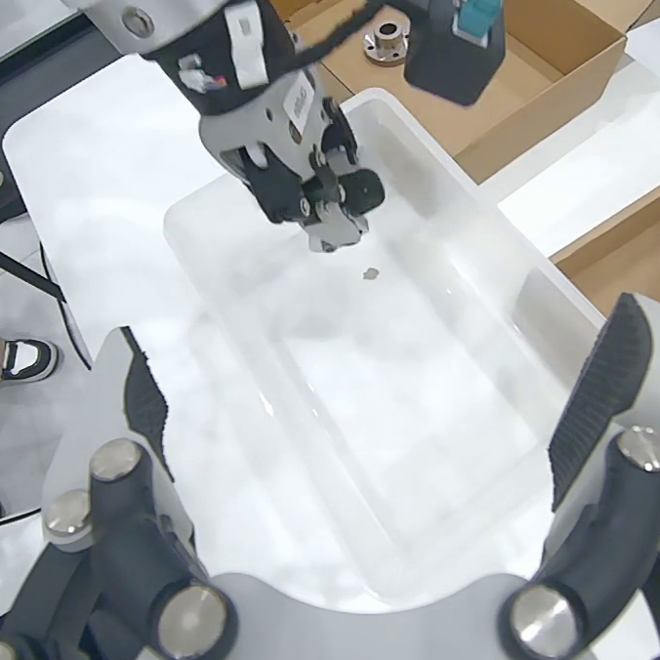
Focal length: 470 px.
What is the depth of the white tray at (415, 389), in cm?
34.2
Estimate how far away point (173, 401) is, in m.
0.37
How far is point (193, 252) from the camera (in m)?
0.35
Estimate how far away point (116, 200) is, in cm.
44.8
